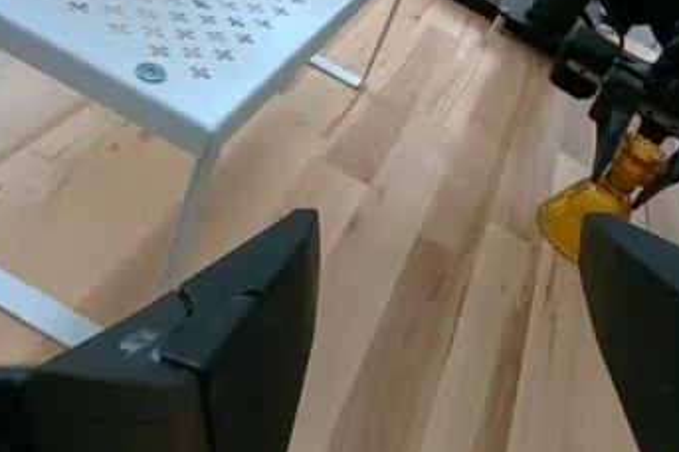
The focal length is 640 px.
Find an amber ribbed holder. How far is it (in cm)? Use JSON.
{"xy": [590, 197], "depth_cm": 48.1}
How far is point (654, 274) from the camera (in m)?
0.081
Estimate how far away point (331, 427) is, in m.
0.313
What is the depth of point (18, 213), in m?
0.333
